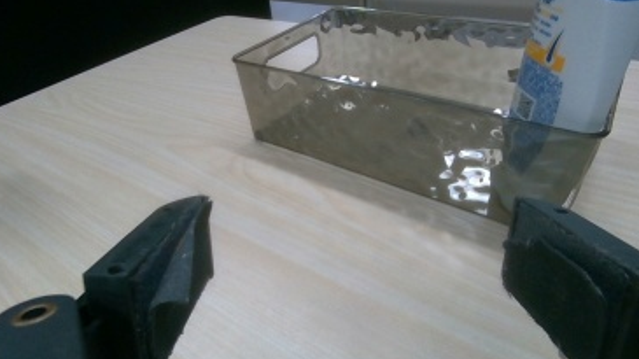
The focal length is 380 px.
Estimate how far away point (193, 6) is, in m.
1.313
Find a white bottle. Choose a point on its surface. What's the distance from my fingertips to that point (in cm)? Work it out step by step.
Where the fingertips would meet: at (351, 211), depth ≈ 11.2 cm
White bottle: at (590, 13), depth ≈ 16.3 cm
Forward = object depth - fingertip depth = 16.3 - 11.2 = 5.1 cm
Right of the fingertips ≈ 10.7 cm
Down from the fingertips ≈ -8.2 cm
Total distance = √(forward² + right² + down²) = √(5.1² + 10.7² + (-8.2)²) = 14.4 cm
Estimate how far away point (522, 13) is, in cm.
130.2
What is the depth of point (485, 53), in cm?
33.8
